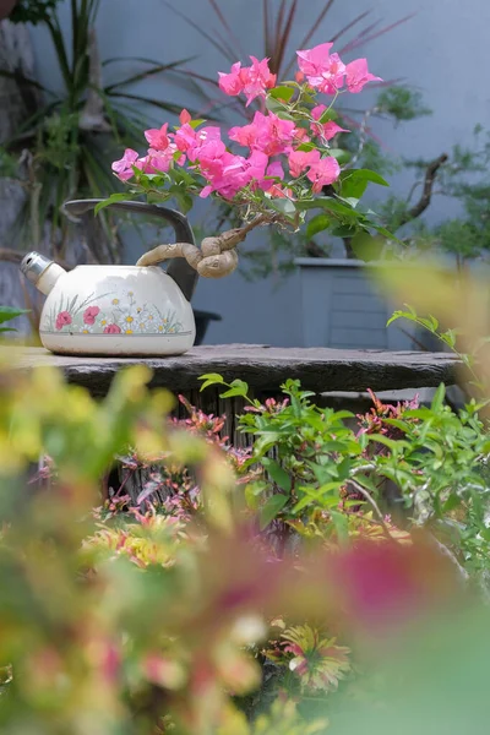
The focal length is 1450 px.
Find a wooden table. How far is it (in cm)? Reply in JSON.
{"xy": [261, 366], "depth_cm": 186.8}
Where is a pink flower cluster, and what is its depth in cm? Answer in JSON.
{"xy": [257, 134], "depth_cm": 173.5}
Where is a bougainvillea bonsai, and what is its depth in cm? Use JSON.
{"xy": [266, 165], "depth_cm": 179.7}
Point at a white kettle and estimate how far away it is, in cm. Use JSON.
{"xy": [116, 299], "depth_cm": 188.9}
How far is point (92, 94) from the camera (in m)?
3.883
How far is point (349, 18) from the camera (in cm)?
393.2
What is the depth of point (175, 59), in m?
4.034
